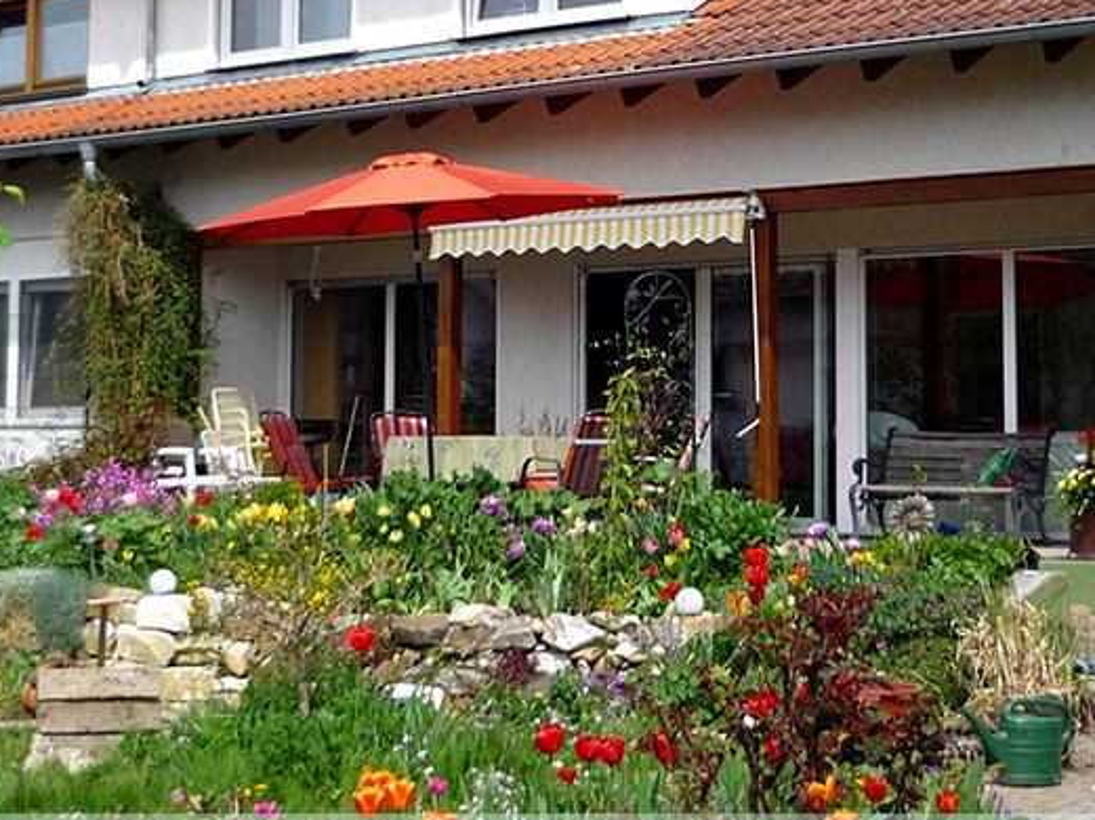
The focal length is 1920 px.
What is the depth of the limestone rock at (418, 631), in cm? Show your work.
Edges: (389, 631), (448, 627)
Actual size: about 29.3 cm
Size in the image = sqrt((448 - 389)^2 + (631 - 627)^2) = 59 px
Depth = focal length * actual size / size in the image = 1920 * 29.3 / 59 = 953.5 cm
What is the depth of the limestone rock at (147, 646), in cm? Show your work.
Edges: (114, 641), (175, 653)
Actual size: about 31.3 cm
Size in the image = sqrt((175 - 114)^2 + (653 - 641)^2) = 62 px
Depth = focal length * actual size / size in the image = 1920 * 31.3 / 62 = 969.3 cm
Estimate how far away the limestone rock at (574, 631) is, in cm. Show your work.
Edges: (542, 626), (608, 638)
Actual size: about 32.8 cm
Size in the image = sqrt((608 - 542)^2 + (638 - 626)^2) = 67 px
Depth = focal length * actual size / size in the image = 1920 * 32.8 / 67 = 939.9 cm
